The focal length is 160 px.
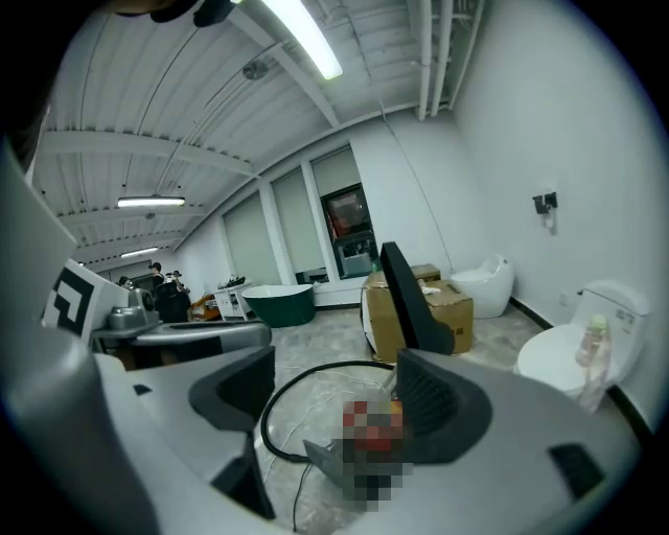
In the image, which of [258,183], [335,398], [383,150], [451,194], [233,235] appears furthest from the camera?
[233,235]

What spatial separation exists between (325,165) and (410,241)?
184.3cm

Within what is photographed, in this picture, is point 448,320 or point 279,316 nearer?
point 448,320

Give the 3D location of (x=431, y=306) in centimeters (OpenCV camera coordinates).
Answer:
(67.2, 26.6, 100.1)

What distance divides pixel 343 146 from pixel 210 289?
4.853m

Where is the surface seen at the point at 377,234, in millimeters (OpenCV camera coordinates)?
(566, -474, 2080)

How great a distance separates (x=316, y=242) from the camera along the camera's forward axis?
8.619ft

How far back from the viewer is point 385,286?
1096 millimetres

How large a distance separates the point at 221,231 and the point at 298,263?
7.563 feet

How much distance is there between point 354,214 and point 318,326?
1.778 meters

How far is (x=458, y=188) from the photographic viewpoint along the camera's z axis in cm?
155.8

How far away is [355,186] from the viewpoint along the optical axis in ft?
7.398

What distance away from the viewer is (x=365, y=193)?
204.9cm

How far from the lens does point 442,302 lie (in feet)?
3.281

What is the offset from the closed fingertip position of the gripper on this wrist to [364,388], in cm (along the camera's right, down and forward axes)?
(20.6, 79.8, 85.1)

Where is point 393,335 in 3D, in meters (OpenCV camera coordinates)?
(0.433, 0.506, 1.102)

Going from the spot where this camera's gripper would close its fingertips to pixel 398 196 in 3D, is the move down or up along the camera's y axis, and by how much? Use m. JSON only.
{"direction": "up", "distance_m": 1.011}

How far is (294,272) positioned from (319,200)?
1391 mm

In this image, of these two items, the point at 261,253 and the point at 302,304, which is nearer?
the point at 302,304

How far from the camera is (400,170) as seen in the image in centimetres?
181.3

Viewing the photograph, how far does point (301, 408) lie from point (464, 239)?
2430mm

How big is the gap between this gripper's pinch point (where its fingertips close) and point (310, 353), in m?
1.682

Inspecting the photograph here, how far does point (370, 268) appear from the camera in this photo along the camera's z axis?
2.454m

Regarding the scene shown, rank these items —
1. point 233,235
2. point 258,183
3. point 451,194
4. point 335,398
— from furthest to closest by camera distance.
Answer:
point 233,235, point 258,183, point 451,194, point 335,398

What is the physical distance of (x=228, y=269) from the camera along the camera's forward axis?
11.052 feet

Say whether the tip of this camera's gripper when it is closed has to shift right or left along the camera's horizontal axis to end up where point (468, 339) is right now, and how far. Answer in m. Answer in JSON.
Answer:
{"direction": "right", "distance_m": 1.030}
